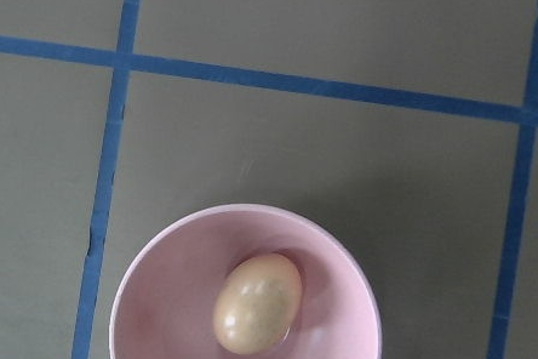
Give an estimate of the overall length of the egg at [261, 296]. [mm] 58 mm, roughly.
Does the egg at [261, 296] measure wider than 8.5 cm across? No
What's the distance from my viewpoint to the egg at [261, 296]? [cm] The camera is 29.7 cm from the egg at [261, 296].
